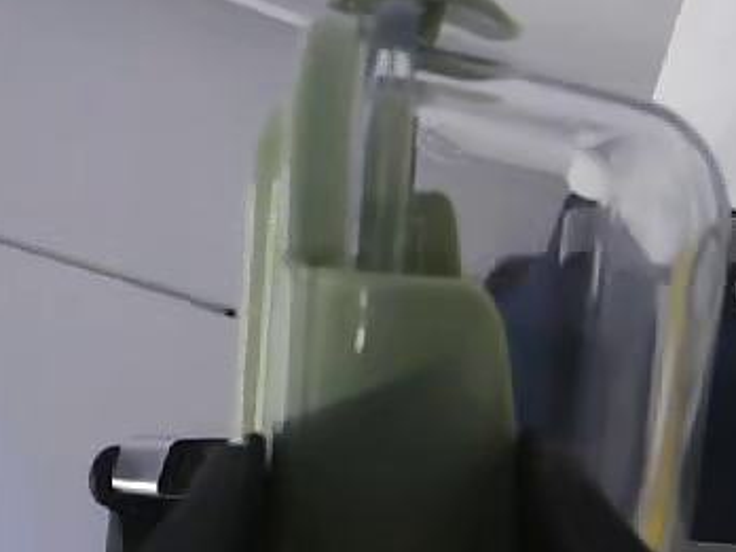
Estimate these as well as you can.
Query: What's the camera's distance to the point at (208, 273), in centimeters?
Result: About 105.7 cm.
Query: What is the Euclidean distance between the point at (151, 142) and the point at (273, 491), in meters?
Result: About 0.984 m.
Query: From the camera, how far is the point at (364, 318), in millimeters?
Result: About 109 mm.
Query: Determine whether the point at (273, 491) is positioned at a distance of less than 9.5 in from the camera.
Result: Yep.
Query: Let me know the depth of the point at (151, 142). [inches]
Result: About 41.6 in.
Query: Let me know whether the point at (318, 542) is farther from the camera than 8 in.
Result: Nope.
